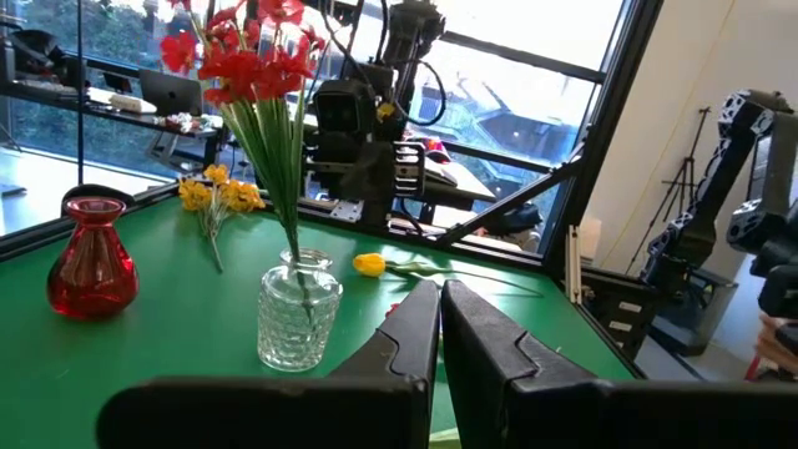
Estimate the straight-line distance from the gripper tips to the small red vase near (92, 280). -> 37.9 cm away.
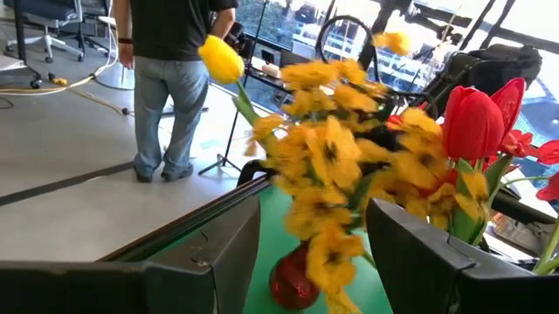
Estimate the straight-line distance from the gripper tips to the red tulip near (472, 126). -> 11.7 cm away.
